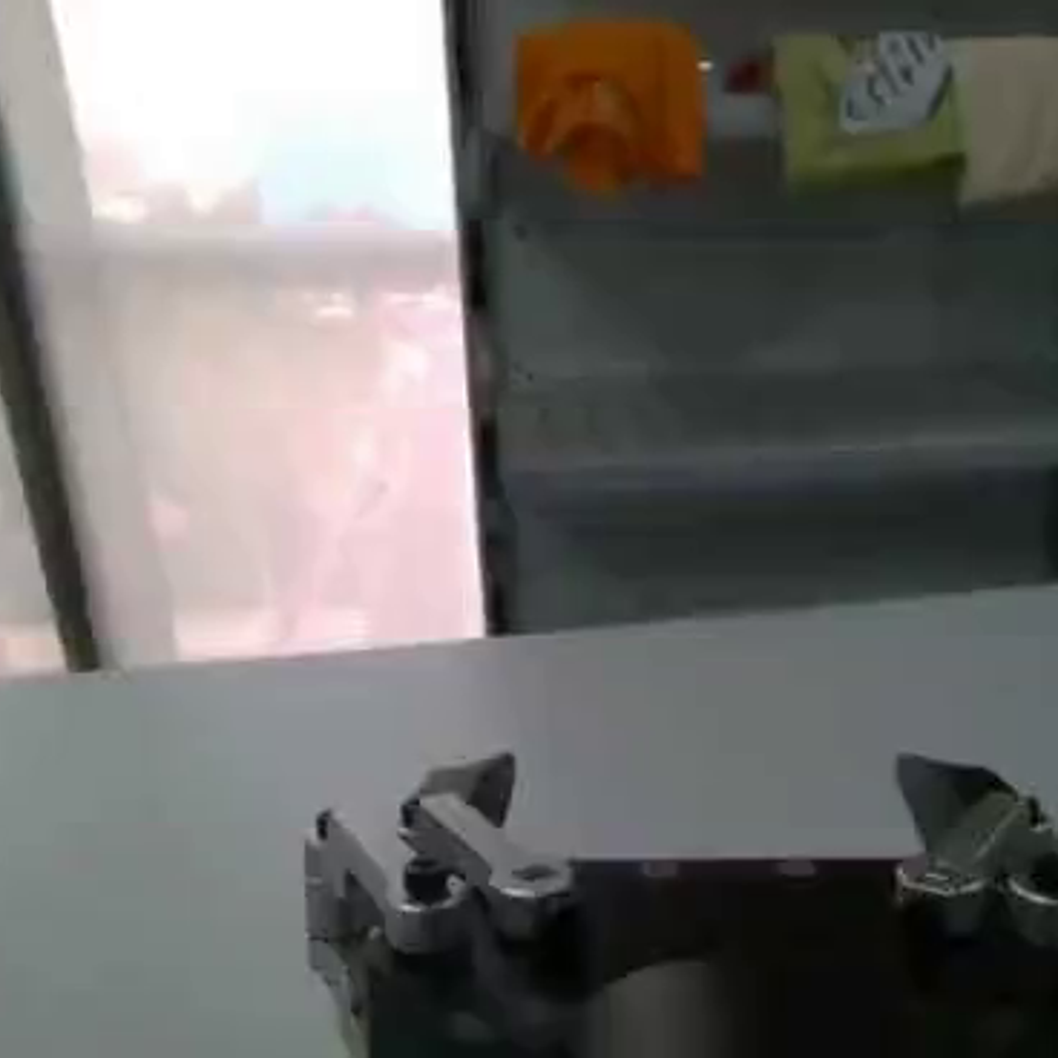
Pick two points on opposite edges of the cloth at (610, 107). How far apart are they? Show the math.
True span ≈ 17.7 cm
Edges: (518, 107), (702, 107)
Span in pixels = 702 - 518 = 184 px
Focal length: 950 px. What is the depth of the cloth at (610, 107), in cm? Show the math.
Distance = focal length · true span / span in pixels = 950 · 17.7 / 184 = 91.4 cm
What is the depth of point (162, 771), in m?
0.383
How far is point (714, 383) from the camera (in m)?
1.342
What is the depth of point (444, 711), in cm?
42.6
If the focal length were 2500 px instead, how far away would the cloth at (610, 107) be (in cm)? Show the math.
Distance = focal length · true span / span in pixels = 2500 · 17.7 / 184 = 240.5 cm
